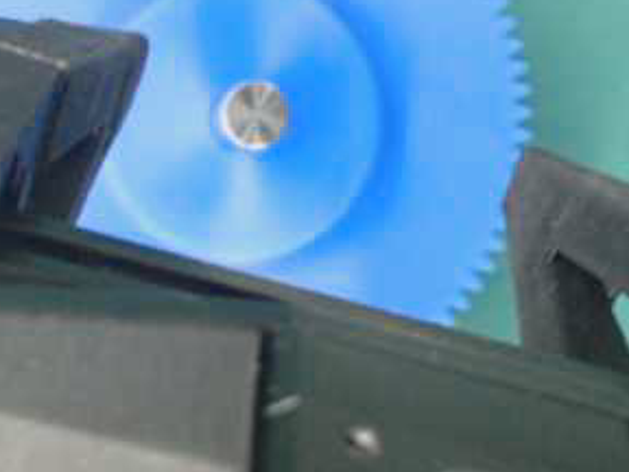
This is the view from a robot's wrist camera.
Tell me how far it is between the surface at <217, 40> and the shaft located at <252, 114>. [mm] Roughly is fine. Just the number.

17

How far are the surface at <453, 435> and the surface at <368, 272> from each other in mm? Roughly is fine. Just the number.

176

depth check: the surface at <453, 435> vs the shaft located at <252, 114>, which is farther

shaft located at <252, 114>

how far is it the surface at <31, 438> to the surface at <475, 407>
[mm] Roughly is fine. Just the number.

30

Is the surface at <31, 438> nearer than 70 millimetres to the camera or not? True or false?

false

